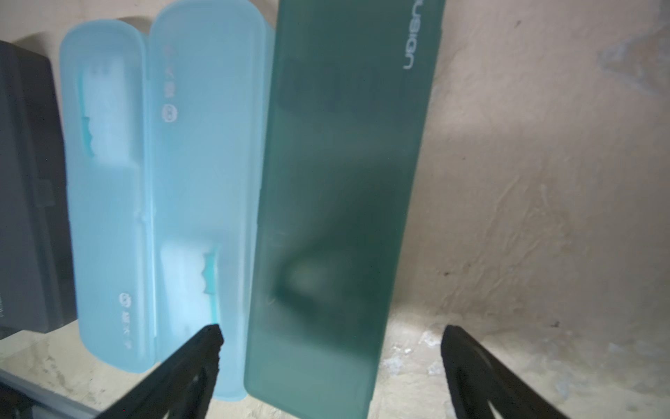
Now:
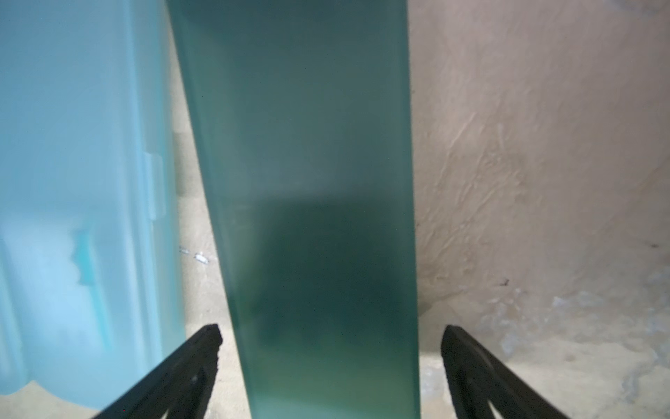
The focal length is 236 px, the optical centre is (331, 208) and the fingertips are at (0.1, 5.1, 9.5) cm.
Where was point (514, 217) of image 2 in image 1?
[561, 265]
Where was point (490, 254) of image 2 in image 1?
[539, 297]
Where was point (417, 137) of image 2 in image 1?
[467, 193]
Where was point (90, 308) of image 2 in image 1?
[208, 312]
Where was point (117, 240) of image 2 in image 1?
[234, 263]
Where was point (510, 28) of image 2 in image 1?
[548, 110]
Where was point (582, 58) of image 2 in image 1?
[618, 132]
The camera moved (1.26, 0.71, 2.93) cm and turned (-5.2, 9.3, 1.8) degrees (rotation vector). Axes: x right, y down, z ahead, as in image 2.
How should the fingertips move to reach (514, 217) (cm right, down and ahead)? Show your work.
Same point in image 1: (561, 265)
Lens distortion: small
Corrected for the turn = (561, 265) rotated by (5.2, -9.3, -1.8) degrees = (494, 231)
Shift in x = 494 − 514 = -20 px
Pixels from centre = 494 − 331 = 163 px
Depth = (focal length × move right − pixels from centre × move ahead) / shift = (236 × 1.26 − 163 × 2.93) / (-20) = (297.36 − 477.59) / (-20) = -180.23 / (-20) = 9.0 cm
Right of the camera = (x − centre x) × depth / focal length = (514 − 331) × 9.0 / 236 = 7.0 cm
Down from the camera = (y − centre y) × depth / focal length = (217 − 208) × 9.0 / 236 = 0.3 cm
From the fingertips = (right, down, depth) − fingertips = (7.0, 0.3, 9.0) − (0.1, 5.1, 9.5) = (6.9, -4.8, -0.5) cm
Would closing now pinch that exact spot? no
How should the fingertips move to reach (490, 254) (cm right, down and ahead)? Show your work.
Same point in image 1: (539, 297)
Lens distortion: small
Corrected for the turn = (539, 297) rotated by (5.2, -9.3, -1.8) degrees = (477, 260)
Shift in x = 477 − 490 = -13 px
Pixels from centre = 477 − 331 = 146 px
Depth = (focal length × move right − pixels from centre × move ahead) / shift = (236 × 1.26 − 146 × 2.93) / (-13) = (297.36 − 427.78) / (-13) = -130.42 / (-13) = 10.0 cm
Right of the camera = (x − centre x) × depth / focal length = (490 − 331) × 10.0 / 236 = 6.7 cm
Down from the camera = (y − centre y) × depth / focal length = (254 − 208) × 10.0 / 236 = 1.9 cm
From the fingertips = (right, down, depth) − fingertips = (6.7, 1.9, 10.0) − (0.1, 5.1, 9.5) = (6.6, -3.2, 0.5) cm
Would closing now pinch that exact spot? no
